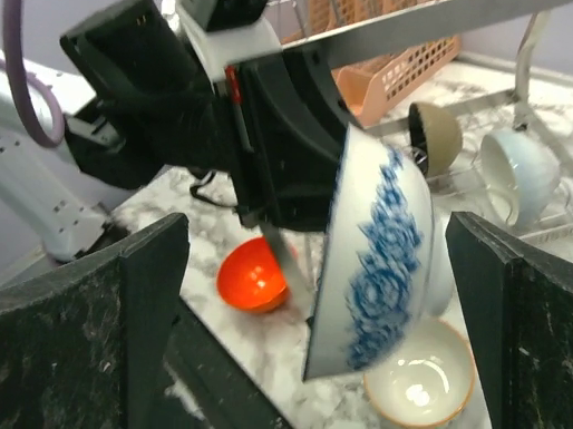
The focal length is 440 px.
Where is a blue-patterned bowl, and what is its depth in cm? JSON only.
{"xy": [370, 301], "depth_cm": 15.7}
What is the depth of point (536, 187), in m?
0.48
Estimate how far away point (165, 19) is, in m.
0.28
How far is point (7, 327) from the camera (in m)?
0.06
